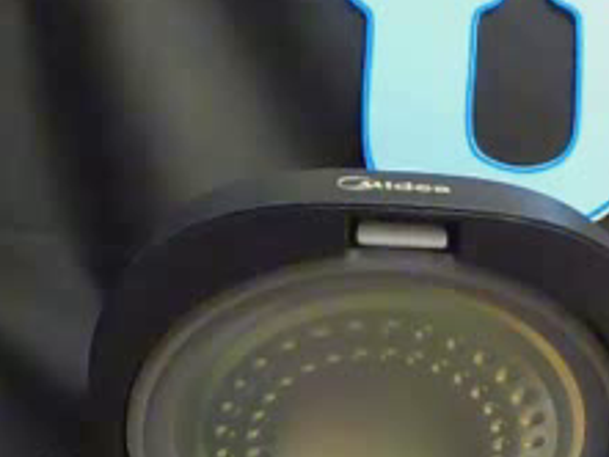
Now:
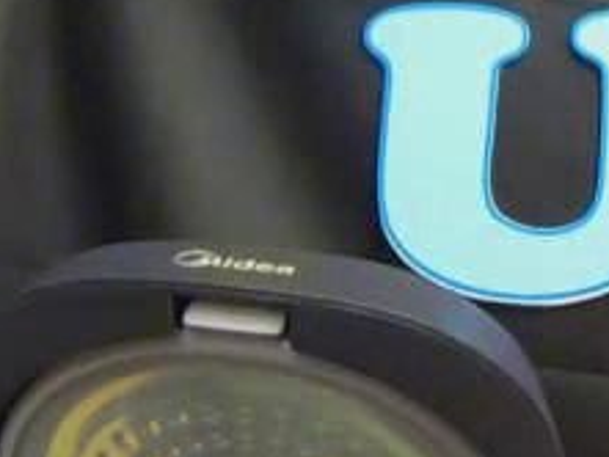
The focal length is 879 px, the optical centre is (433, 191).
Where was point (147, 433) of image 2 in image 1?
[293, 355]
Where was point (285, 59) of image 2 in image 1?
[265, 10]
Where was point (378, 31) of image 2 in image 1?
out of view
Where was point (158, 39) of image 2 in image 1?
out of view
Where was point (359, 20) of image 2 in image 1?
out of view
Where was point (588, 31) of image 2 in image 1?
out of view
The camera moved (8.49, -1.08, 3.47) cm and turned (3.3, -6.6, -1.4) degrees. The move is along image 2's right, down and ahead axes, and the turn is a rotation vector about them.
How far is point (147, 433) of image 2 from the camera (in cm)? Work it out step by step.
Match in image 1: (293, 355)
Lens distortion: too large to triangulate
Depth: about 29.8 cm
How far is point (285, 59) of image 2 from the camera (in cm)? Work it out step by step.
Match in image 1: (265, 10)
Lens distortion: too large to triangulate
Depth: about 88.4 cm
